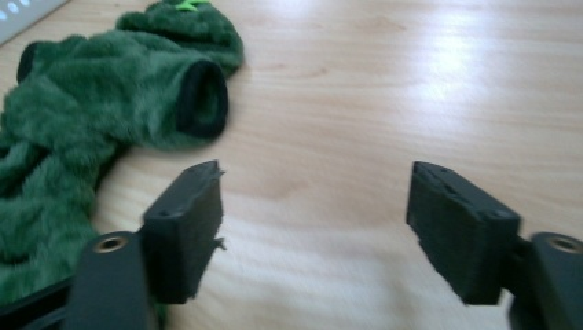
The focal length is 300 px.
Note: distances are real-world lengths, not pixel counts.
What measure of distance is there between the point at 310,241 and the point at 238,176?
5.6 cm

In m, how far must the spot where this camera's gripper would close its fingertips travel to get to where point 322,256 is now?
0.042

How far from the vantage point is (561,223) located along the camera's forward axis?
12.9 cm

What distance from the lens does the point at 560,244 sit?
0.207ft

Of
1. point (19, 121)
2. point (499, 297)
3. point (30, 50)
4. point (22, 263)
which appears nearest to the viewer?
point (499, 297)

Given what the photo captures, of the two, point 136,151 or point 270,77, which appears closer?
point 136,151

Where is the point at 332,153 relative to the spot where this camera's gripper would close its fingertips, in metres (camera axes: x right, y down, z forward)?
(0.014, -0.013, 0.057)

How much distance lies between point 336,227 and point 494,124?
10.8 centimetres

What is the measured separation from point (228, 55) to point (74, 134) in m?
0.113

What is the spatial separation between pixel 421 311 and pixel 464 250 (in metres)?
0.059

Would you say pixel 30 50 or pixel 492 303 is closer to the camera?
pixel 492 303

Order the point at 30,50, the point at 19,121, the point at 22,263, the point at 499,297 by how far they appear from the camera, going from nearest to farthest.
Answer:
the point at 499,297, the point at 22,263, the point at 19,121, the point at 30,50

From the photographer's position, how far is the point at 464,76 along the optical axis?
0.192 m

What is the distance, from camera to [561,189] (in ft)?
0.453

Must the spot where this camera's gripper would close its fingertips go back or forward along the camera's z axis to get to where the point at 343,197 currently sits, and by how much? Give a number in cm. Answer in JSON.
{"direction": "forward", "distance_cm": 4.0}

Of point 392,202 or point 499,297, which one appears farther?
point 392,202

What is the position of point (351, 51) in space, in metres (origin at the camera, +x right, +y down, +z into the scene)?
(0.045, -0.085, 0.225)

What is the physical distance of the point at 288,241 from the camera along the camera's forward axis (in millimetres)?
142

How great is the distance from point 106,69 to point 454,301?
0.231 metres

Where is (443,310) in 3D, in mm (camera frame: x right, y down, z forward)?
(60, 57, 116)

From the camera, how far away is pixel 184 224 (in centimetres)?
6.8

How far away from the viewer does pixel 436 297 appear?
0.119 metres

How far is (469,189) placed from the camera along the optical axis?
0.078 metres

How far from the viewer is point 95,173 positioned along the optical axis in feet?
0.555

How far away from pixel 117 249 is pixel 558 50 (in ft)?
0.869

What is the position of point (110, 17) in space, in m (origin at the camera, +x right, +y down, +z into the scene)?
(-0.201, -0.164, 0.330)

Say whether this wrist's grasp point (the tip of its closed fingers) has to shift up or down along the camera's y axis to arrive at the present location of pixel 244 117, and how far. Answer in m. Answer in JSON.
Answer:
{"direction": "up", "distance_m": 0.038}
